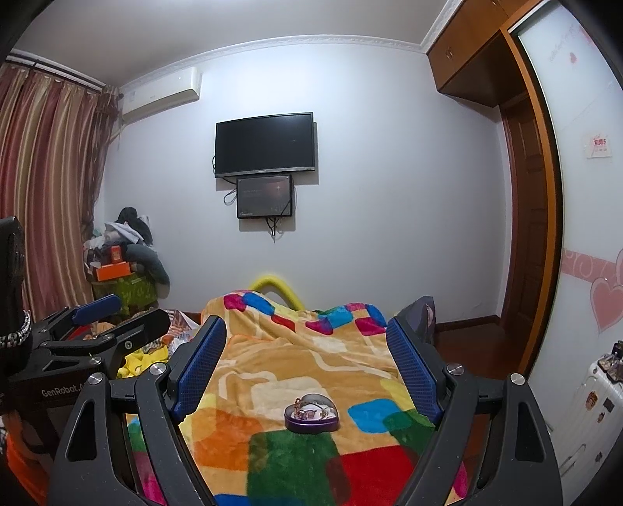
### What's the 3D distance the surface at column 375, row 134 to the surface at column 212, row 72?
1.50 meters.

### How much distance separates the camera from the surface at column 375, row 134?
1.55 meters.

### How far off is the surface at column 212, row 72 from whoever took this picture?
1.52 meters.

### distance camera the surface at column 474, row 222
1.60 meters.

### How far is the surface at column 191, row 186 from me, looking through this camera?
1.70 meters.

